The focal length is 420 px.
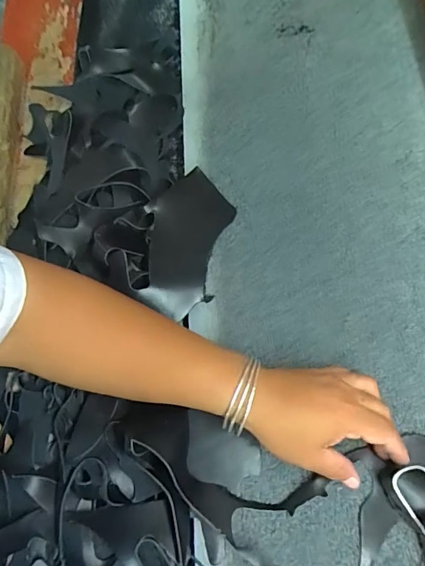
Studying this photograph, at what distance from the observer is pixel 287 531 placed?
0.353 meters

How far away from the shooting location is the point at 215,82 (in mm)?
500

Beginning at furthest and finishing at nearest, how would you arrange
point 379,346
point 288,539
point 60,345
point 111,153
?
point 111,153 > point 379,346 > point 288,539 > point 60,345

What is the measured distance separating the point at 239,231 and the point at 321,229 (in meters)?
0.089

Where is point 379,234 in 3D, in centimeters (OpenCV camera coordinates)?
(18.0, -5.2, 44.9)

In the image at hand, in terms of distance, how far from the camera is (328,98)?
19.87 inches

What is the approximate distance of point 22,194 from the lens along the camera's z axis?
0.459 metres

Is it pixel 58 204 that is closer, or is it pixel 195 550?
pixel 195 550

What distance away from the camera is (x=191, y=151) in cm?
46.9

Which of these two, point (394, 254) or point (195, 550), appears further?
point (394, 254)

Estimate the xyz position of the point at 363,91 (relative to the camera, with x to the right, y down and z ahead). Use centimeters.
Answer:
(18.6, -23.7, 51.5)

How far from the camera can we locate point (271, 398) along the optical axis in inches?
12.67

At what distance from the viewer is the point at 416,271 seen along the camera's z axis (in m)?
0.434

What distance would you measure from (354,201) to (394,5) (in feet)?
1.010

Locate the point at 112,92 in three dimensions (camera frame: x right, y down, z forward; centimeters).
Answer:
(-12.2, -23.2, 50.7)

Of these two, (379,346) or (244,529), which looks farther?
(379,346)

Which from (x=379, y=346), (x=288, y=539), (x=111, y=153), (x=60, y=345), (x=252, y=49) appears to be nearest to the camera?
(x=60, y=345)

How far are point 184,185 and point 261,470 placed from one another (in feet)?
0.963

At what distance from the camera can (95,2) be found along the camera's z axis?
0.547 metres

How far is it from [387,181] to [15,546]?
19.96 inches

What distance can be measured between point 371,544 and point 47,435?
0.980 feet

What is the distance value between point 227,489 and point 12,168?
1.308 feet

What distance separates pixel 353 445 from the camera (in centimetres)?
37.3
